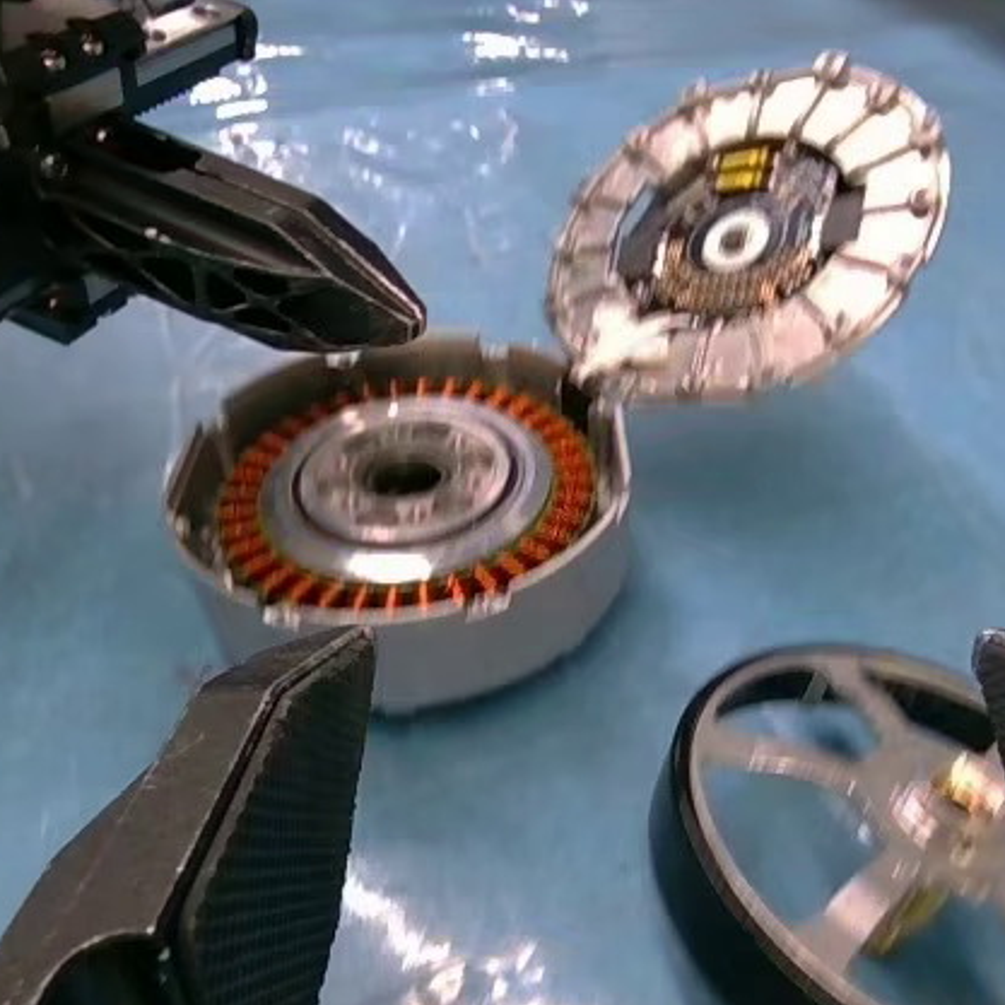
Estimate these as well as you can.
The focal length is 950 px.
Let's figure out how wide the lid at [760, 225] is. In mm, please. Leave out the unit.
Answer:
92
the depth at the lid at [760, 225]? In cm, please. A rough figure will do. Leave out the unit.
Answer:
22
